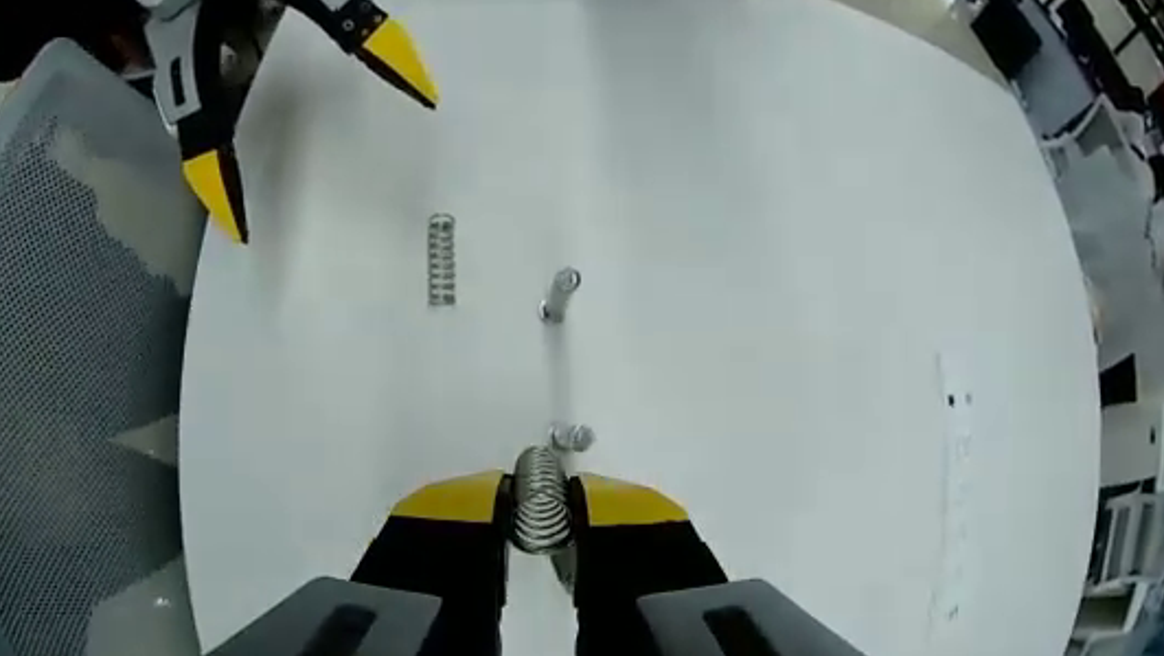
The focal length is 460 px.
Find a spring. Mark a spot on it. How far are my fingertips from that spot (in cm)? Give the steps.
Where the fingertips would meet: pixel (544, 486), depth: about 12.5 cm
Spring: pixel (441, 222), depth: about 27.1 cm
Forward = object depth - fingertip depth = 27.1 - 12.5 = 14.6 cm
Right of the fingertips: about -5.7 cm
Down from the fingertips: about -9.3 cm
Straight-line distance = sqrt(forward^2 + right^2 + down^2) = sqrt(14.6^2 + (-5.7)^2 + (-9.3)^2) = 18.2 cm
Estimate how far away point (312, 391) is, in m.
0.24
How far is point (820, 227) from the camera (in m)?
0.30
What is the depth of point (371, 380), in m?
0.24
